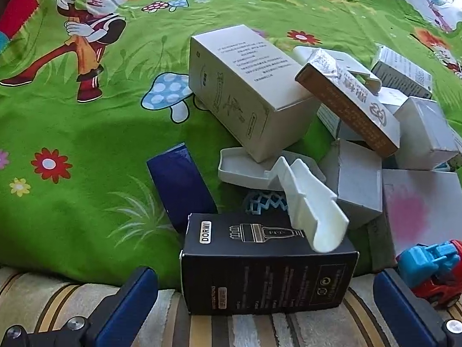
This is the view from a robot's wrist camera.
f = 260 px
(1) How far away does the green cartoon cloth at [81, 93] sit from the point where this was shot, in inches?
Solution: About 7.4 in.
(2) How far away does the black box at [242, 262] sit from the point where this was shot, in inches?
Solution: About 4.3 in.
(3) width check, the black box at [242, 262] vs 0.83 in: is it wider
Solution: Yes.
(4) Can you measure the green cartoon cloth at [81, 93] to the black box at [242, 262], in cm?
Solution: About 21.6 cm.
